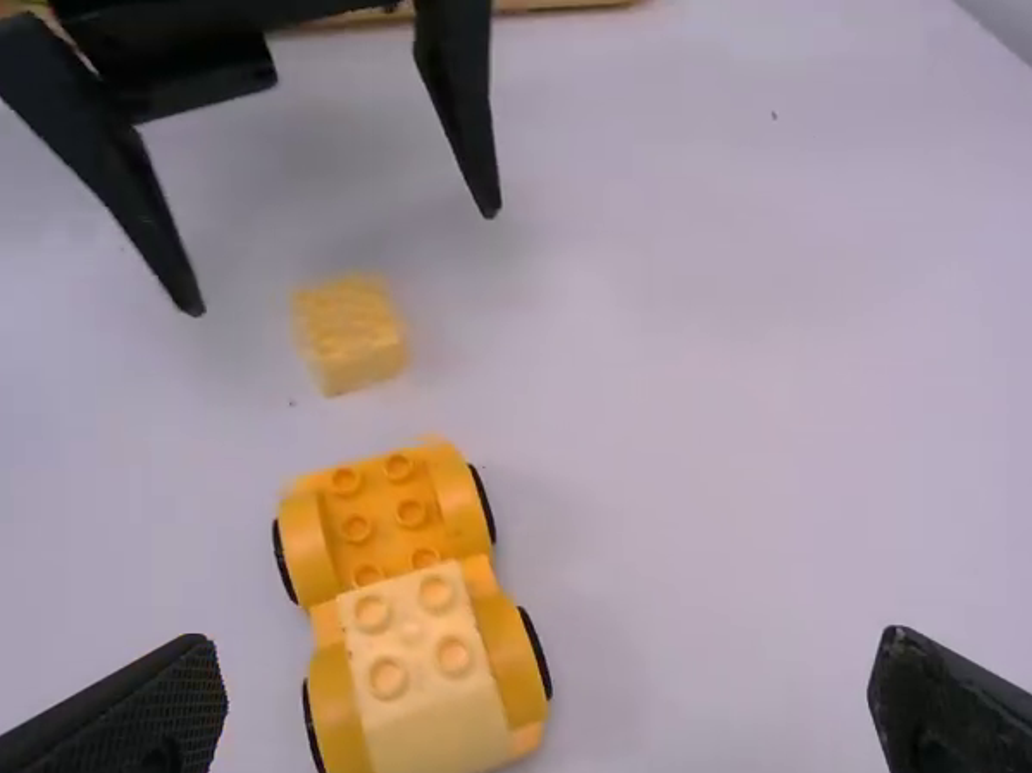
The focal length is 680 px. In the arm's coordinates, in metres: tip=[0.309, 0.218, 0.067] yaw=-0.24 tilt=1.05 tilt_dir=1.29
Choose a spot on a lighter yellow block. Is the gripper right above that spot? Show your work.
Lighter yellow block: pixel (424, 684)
Where the gripper would land: (521, 761)
Error right in the picture ≈ -0.024 m
Error up in the picture ≈ 0.014 m
Picture right, in the arm's axes = (cos(yaw), sin(yaw)) = (cos(-0.24), sin(-0.24)) = (0.971, -0.238)
Picture up, in the arm's axes = (-sin(yaw), cos(yaw)) = (0.238, 0.971)
Move = error right · picture right + error up · picture up = -0.024 · (0.971, -0.238) + 0.014 · (0.238, 0.971) = (-0.020, 0.019) m
New position = tip + move = (0.309, 0.218) + (-0.020, 0.019) = (0.289, 0.237) m
Distance to move = √((-0.020)² + 0.019²) = 0.028 m
Lined up (within 0.02 m)? 0.028 ≥ 0.02, so no
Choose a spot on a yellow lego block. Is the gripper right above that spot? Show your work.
Yellow lego block: pixel (352, 340)
Where the gripper would land: (521, 761)
Error right in the picture ≈ -0.060 m
Error up in the picture ≈ 0.129 m
Picture right, in the arm's axes = (cos(yaw), sin(yaw)) = (cos(-0.24), sin(-0.24)) = (0.971, -0.238)
Picture up, in the arm's axes = (-sin(yaw), cos(yaw)) = (0.238, 0.971)
Move = error right · picture right + error up · picture up = -0.060 · (0.971, -0.238) + 0.129 · (0.238, 0.971) = (-0.028, 0.140) m
New position = tip + move = (0.309, 0.218) + (-0.028, 0.140) = (0.281, 0.358) m
Distance to move = √((-0.028)² + 0.140²) = 0.143 m
Lined up (within 0.02 m)? 0.143 ≥ 0.02, so no
